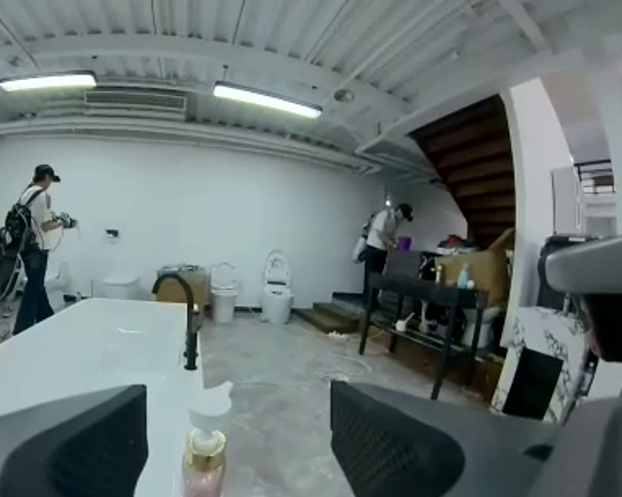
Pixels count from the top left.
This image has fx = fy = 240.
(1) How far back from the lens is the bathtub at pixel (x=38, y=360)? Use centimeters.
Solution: Roughly 40.7 cm.
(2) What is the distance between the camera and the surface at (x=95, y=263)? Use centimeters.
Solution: Maybe 243.9 cm.
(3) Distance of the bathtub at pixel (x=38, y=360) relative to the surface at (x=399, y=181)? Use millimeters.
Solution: About 5467 mm apart.
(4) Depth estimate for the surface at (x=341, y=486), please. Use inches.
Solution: The camera is 33.9 in from the surface at (x=341, y=486).
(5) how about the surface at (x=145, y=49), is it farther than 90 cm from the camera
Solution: Yep
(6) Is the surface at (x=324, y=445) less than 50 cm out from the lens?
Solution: Nope
